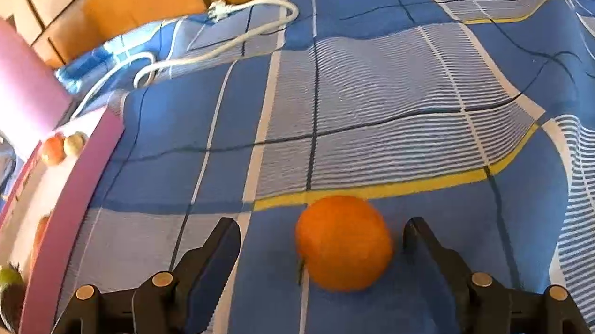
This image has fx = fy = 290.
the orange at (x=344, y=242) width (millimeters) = 36
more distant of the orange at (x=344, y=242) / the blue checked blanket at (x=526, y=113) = blue checked blanket
